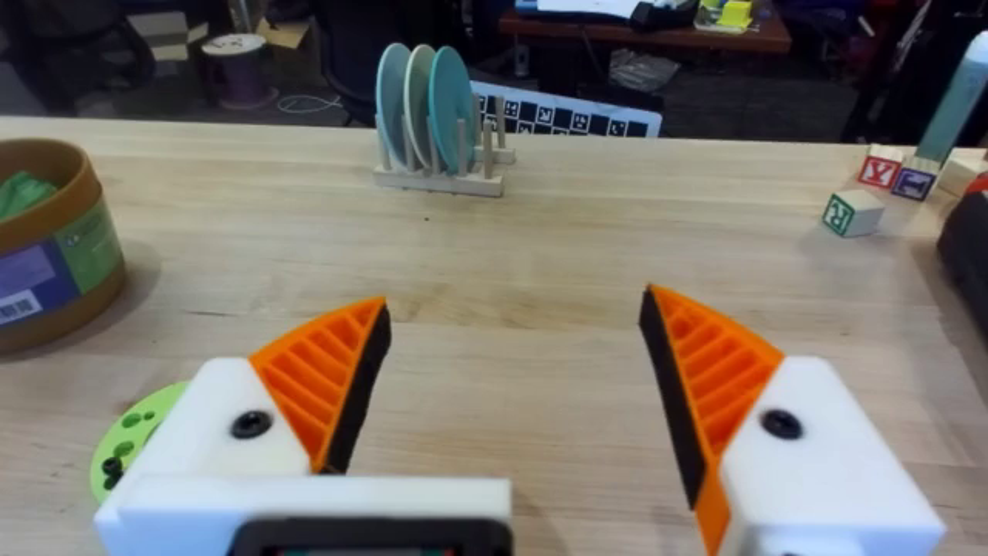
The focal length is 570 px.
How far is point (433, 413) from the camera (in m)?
0.348
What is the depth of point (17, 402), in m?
0.351
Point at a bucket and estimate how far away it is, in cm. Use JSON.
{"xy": [56, 240], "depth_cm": 35.9}
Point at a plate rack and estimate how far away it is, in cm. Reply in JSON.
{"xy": [440, 181], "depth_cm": 54.3}
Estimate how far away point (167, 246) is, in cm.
47.9
